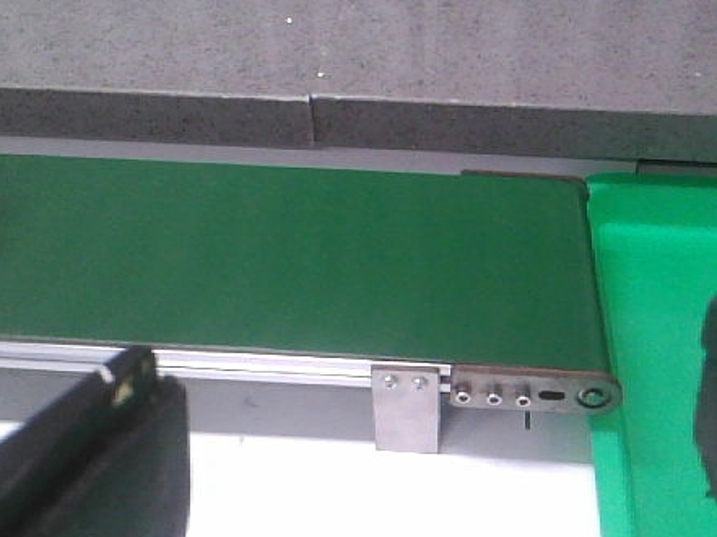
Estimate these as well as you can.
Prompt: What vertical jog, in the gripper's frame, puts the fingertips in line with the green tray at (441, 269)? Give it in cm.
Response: You'd move 12.9cm down.

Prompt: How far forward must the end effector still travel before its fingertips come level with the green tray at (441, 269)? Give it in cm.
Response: Still 29.3cm.

